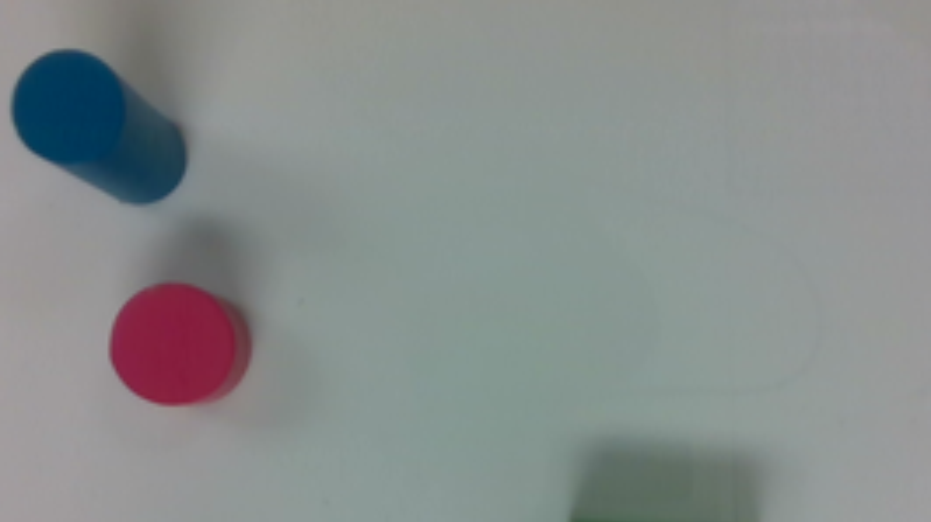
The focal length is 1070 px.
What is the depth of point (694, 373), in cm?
33.1
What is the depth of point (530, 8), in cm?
33.0
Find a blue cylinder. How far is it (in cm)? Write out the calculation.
Pixel: (82, 117)
Opposite edges: (77, 172), (124, 86)
Size in pixels = √((124 − 77)² + (172 − 86)²) = 98 px
True size ≈ 2.5 cm
Depth = focal length × true size ÷ size in pixels = 1070 × 2.5 ÷ 98 = 27.3 cm
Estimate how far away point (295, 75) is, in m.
0.329
